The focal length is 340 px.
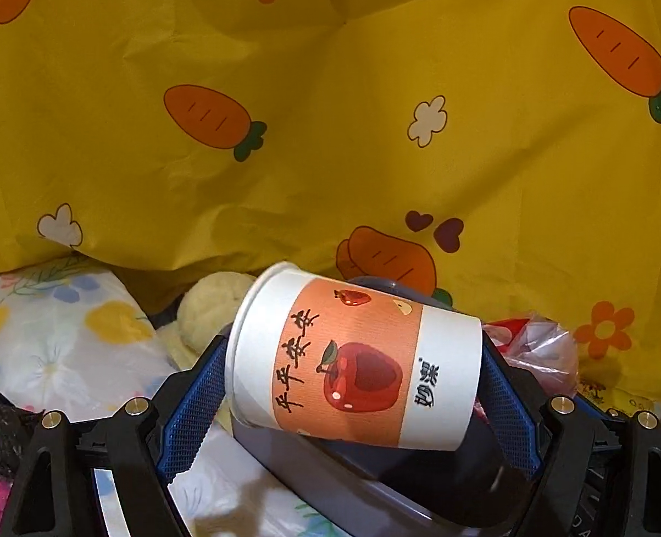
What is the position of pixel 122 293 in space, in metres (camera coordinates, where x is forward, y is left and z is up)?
(0.345, 0.249, -0.032)

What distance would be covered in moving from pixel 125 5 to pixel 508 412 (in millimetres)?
510

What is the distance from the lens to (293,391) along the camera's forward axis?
0.318 feet

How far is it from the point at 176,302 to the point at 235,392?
0.461 m

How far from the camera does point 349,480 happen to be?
152 mm

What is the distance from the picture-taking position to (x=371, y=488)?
137mm

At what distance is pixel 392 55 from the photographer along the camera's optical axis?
0.387 meters

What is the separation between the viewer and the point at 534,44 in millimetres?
264

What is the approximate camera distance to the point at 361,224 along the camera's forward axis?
0.468m

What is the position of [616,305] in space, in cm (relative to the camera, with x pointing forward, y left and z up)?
(28.9, -33.8, -5.1)

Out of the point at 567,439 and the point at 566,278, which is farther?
the point at 566,278

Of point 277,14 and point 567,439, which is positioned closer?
point 567,439

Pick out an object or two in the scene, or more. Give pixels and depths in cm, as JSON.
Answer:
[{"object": "pale plush toy", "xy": [210, 306], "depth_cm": 38.4}, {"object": "wrapper", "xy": [541, 345], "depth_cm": 15.1}, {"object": "grey plastic bin", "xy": [355, 505], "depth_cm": 15.9}, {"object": "white paper cup", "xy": [355, 363], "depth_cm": 9.5}]

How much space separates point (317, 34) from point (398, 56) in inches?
5.13

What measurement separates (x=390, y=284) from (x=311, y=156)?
25.4 cm

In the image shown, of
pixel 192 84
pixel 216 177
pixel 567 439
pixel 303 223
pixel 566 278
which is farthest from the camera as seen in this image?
pixel 303 223

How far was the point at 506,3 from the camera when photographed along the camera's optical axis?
26.1 cm

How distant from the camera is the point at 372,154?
1.453 feet
